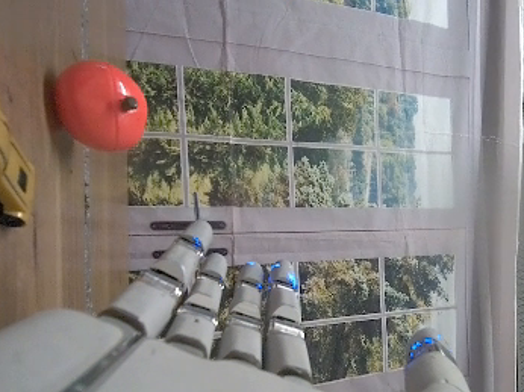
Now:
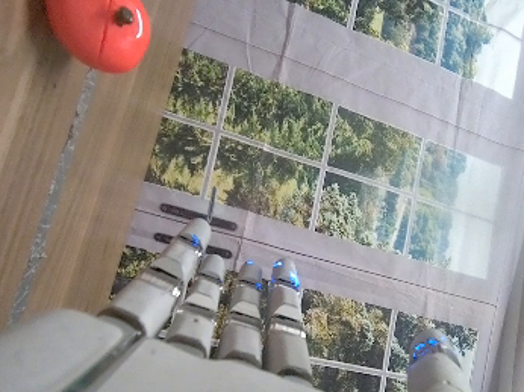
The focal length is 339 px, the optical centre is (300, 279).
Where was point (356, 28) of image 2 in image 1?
out of view
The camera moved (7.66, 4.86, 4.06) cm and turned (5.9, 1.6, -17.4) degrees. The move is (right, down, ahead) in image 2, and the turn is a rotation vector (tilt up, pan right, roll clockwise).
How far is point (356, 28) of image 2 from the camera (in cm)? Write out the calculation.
In image 1: out of view, so can't triangulate
Depth: about 62.3 cm
